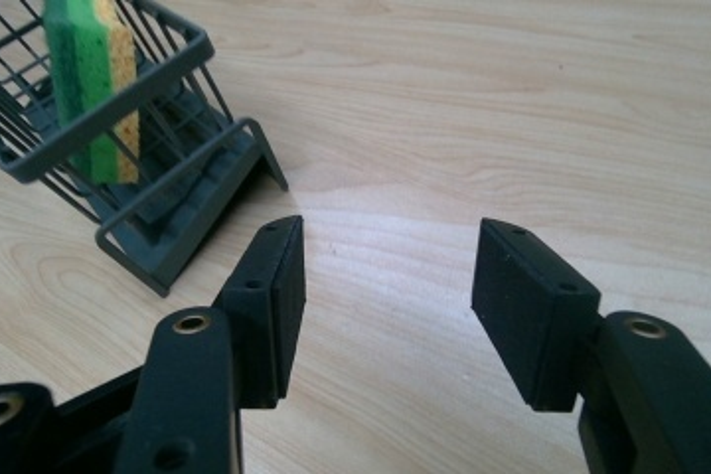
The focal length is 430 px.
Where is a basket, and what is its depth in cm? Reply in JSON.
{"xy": [157, 214], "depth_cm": 22.5}
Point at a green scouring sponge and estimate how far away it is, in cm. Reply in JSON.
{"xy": [89, 38], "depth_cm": 16.7}
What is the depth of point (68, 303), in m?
0.244
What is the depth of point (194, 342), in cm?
6.5
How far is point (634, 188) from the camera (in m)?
0.215
